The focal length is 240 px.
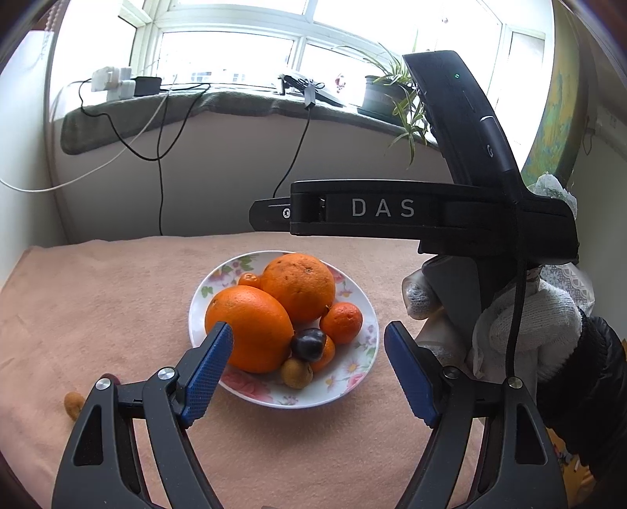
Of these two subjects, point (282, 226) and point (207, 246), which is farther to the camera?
point (207, 246)

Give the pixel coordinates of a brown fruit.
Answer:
(73, 403)

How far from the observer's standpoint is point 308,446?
149mm

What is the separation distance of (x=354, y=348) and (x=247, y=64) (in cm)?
126.4

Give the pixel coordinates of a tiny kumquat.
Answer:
(249, 280)

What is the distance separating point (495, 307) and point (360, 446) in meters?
0.158

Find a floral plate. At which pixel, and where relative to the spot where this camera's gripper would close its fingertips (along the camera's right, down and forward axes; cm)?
(364,336), offset (5.4, 4.0, 9.1)

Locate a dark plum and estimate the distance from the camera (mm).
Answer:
(308, 343), 165 mm

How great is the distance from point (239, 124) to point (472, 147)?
15.42 inches

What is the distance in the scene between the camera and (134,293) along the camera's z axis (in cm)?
22.0

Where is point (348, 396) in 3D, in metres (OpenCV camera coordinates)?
(0.036, 0.124, 0.191)

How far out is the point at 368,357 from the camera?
199 mm

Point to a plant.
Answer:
[396, 98]

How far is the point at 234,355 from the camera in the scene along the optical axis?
158 millimetres

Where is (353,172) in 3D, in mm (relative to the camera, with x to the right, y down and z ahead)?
(100, -197, 509)

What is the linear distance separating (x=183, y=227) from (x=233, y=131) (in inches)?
8.41

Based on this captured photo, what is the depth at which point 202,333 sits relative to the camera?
0.185 metres

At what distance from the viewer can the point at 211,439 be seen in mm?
137

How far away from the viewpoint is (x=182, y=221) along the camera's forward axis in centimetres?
42.6

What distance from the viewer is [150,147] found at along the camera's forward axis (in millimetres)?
318

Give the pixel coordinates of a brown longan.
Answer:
[296,373]

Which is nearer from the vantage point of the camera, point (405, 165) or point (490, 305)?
point (490, 305)

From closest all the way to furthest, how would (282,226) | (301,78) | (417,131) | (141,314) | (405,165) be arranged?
(282,226) < (141,314) < (417,131) < (301,78) < (405,165)
